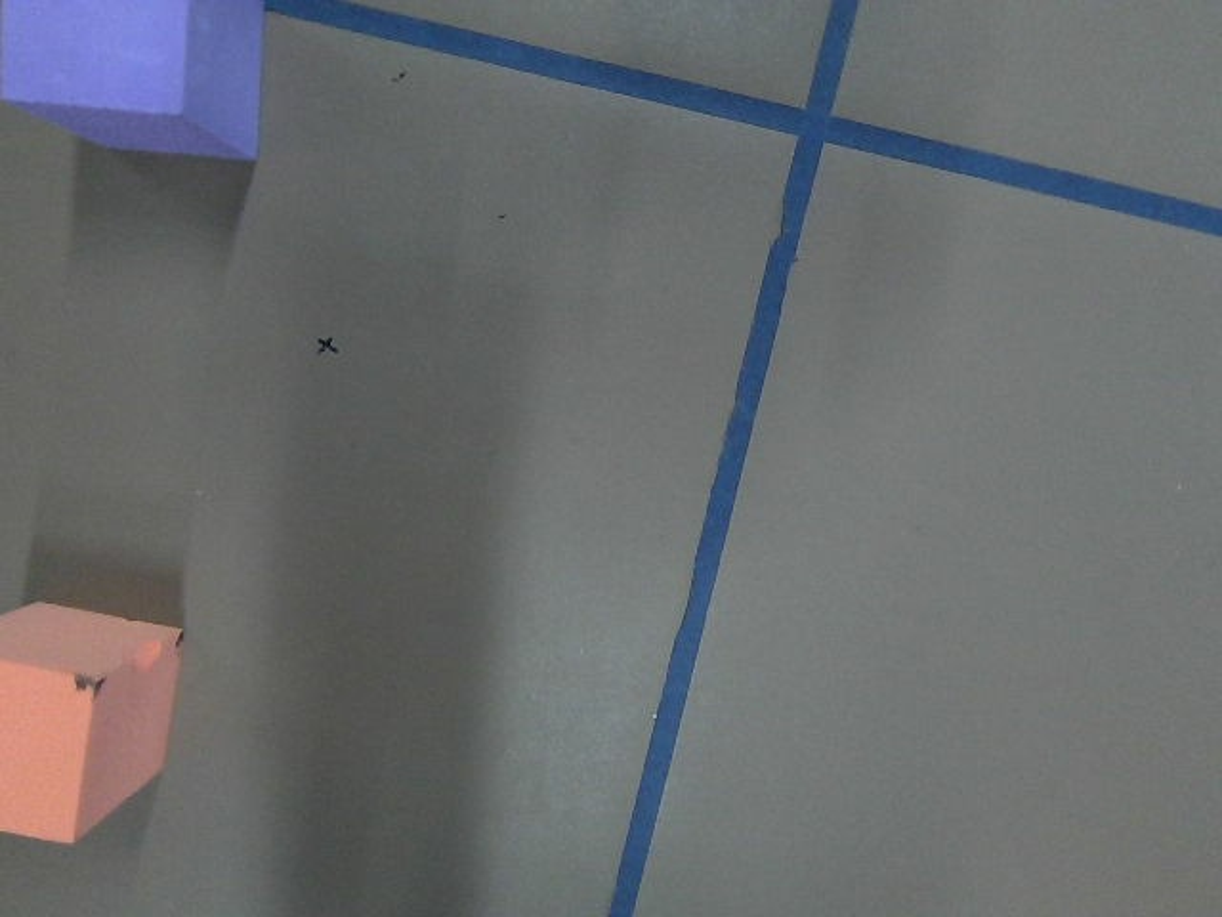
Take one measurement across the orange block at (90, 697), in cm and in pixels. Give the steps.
Real size ≈ 8.4 cm
Edge pixels: (90, 612), (90, 828)
Size in the image = 828 - 612 = 216 px
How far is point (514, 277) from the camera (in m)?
0.345
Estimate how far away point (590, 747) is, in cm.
36.2
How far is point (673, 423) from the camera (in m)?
0.350
